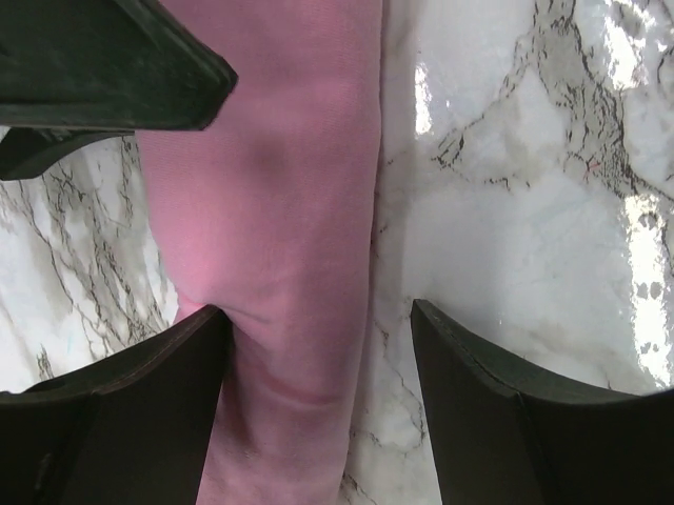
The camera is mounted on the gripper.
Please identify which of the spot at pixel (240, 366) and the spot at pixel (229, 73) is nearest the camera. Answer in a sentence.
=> Comparing the spot at pixel (240, 366) with the spot at pixel (229, 73), the nearer to the camera is the spot at pixel (229, 73).
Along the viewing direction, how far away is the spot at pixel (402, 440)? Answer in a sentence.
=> The estimated depth of the spot at pixel (402, 440) from the camera is 17.3 cm.
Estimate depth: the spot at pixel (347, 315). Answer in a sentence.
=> The scene depth at the spot at pixel (347, 315) is 12.3 cm.
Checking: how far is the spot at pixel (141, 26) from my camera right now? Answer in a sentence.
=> The camera sees the spot at pixel (141, 26) at a depth of 6.7 cm.
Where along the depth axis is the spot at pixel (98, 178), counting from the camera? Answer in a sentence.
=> The camera is separated from the spot at pixel (98, 178) by 20.7 cm.
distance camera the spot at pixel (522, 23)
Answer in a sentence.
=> The distance between the lens and the spot at pixel (522, 23) is 12.9 cm.
